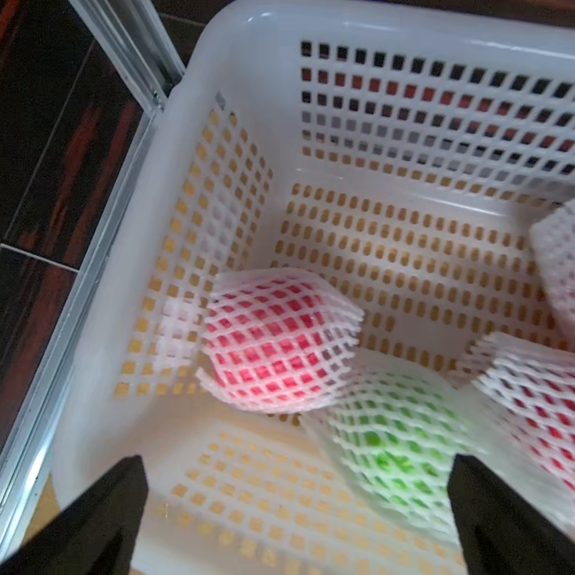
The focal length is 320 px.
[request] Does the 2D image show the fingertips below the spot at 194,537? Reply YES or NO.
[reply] NO.
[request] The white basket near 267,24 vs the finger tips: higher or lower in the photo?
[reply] The white basket near 267,24 is higher in the photo.
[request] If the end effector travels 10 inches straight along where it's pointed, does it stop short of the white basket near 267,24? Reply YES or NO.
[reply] NO.
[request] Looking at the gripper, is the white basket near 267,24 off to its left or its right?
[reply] Left, judging by the image.
